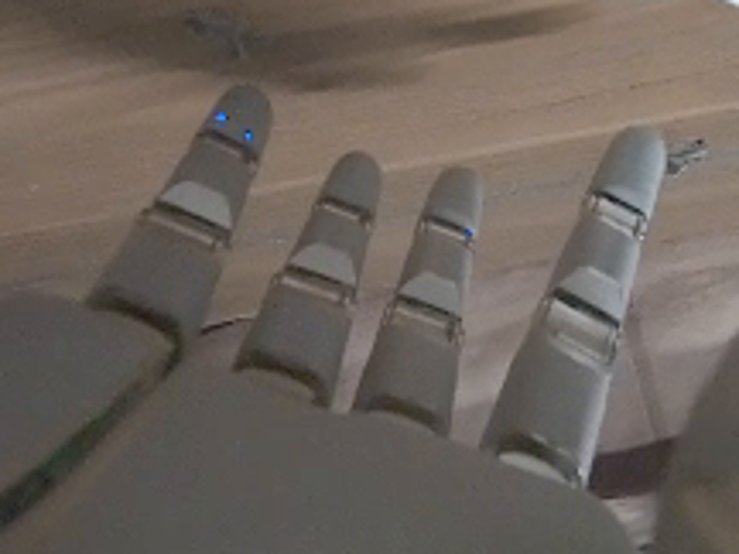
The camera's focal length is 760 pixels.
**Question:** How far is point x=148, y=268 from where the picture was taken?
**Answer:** 12.0 cm

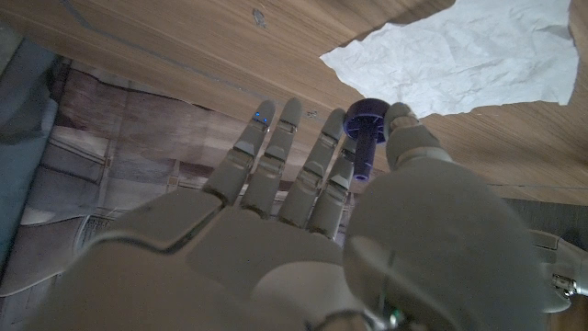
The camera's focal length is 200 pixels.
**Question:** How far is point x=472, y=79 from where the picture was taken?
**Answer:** 23.1 cm

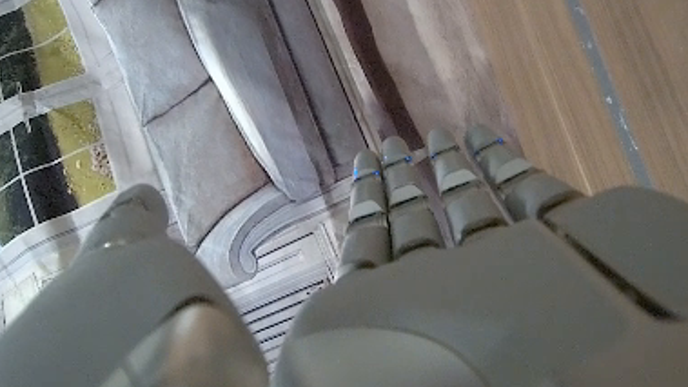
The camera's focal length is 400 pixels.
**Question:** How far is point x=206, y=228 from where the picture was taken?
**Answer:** 60.3 cm

